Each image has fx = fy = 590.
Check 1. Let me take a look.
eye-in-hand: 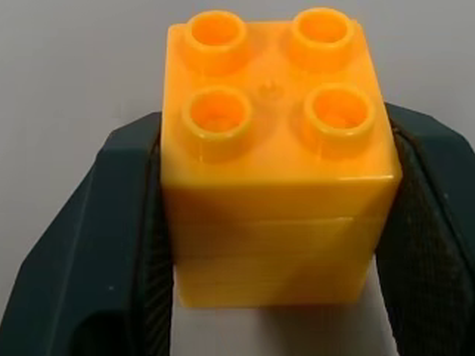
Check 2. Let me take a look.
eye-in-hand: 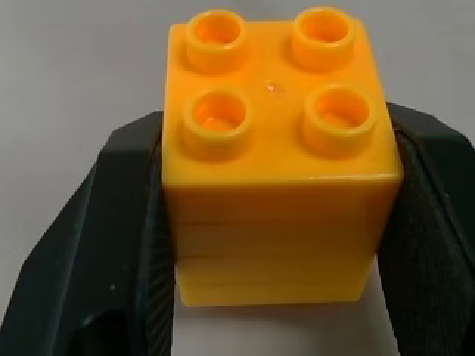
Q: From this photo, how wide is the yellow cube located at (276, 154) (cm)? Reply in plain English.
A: Around 3.1 centimetres across.
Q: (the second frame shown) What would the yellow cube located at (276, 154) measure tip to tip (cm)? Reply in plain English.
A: I'd guess 4.6 centimetres.
